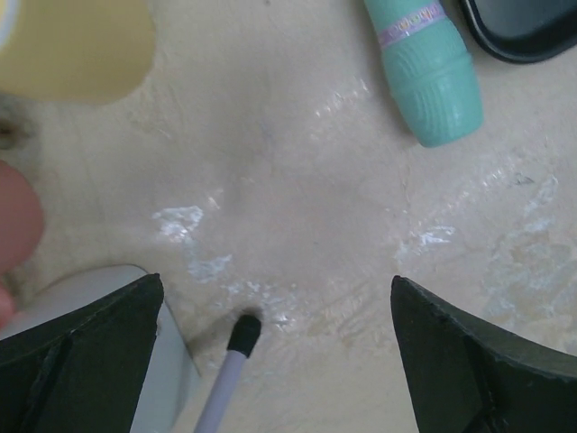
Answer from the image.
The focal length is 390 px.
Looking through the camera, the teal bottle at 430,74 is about 7.7 in away.
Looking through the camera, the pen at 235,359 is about 10.0 in away.
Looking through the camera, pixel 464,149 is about 9.8 in away.
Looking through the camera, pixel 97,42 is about 6.9 in away.
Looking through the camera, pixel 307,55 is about 9.2 in away.
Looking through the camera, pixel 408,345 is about 4.9 in away.
